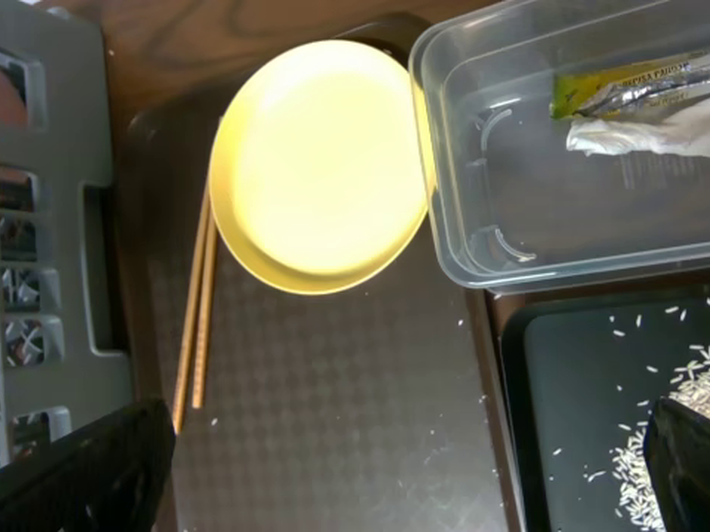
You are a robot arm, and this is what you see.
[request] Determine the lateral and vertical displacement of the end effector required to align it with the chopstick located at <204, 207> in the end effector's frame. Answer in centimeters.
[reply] Go 16.7 cm to the left and 5.2 cm down.
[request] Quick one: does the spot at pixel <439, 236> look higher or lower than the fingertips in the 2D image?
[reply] The spot at pixel <439, 236> is higher in the 2D image.
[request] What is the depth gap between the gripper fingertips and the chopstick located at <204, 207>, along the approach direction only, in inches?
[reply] 12.2 in.
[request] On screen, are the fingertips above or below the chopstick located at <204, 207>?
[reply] The fingertips appear below the chopstick located at <204, 207> in the photo.
